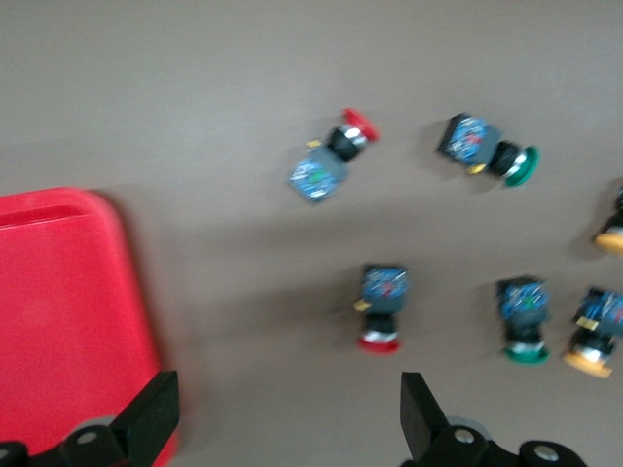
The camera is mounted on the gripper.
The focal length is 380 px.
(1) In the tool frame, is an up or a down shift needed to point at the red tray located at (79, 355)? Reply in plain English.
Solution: Go down.
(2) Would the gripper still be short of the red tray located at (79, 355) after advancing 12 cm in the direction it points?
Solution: Yes.
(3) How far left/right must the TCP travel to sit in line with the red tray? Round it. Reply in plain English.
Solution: 20 cm to the left, approximately.
